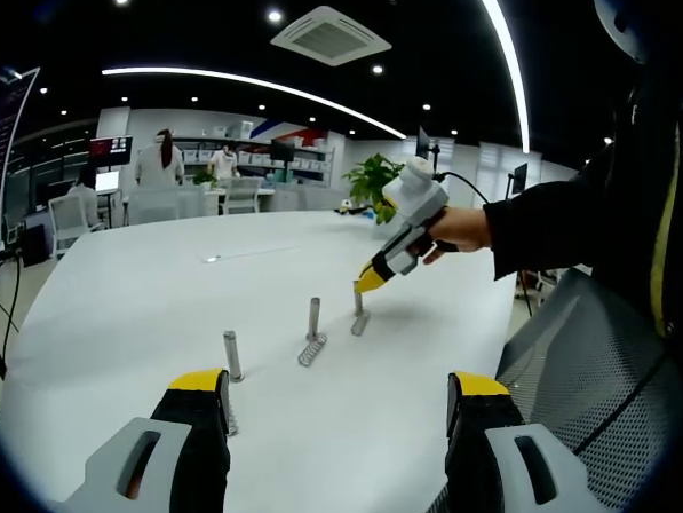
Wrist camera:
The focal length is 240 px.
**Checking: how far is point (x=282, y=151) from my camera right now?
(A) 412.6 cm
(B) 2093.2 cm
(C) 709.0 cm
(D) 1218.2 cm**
(A) 412.6 cm

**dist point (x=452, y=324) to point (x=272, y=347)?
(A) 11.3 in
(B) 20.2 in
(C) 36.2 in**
(A) 11.3 in

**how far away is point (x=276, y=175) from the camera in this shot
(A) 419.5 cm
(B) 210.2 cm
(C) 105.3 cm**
(A) 419.5 cm

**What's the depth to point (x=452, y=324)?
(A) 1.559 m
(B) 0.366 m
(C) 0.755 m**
(B) 0.366 m

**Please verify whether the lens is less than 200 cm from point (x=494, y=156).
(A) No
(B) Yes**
(A) No

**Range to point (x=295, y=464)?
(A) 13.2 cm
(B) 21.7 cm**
(A) 13.2 cm

